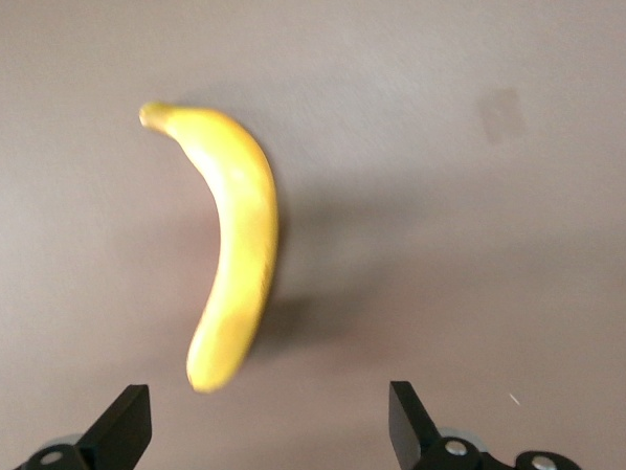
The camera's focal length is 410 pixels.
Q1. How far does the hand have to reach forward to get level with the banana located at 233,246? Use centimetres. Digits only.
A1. 8.0

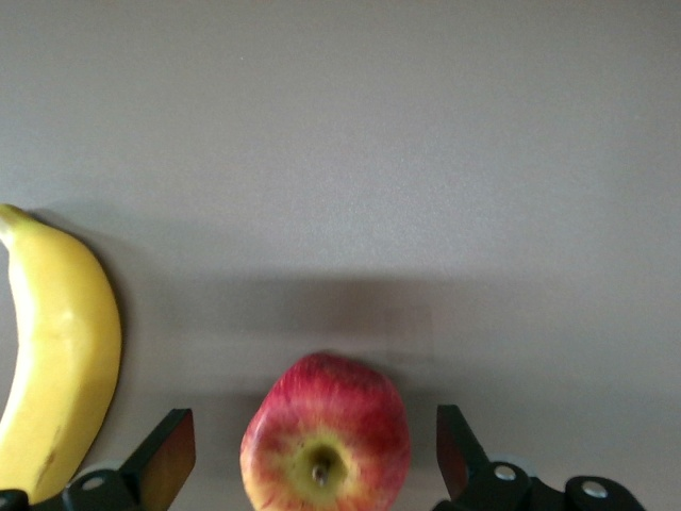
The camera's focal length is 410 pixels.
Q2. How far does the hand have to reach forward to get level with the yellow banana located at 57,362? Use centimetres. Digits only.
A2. 2.3

